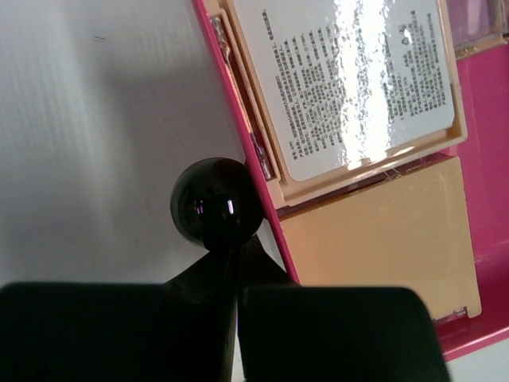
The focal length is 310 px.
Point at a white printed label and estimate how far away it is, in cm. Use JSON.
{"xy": [352, 73], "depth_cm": 10.1}
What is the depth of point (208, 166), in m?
0.114
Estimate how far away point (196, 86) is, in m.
0.202
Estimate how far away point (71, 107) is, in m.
0.178
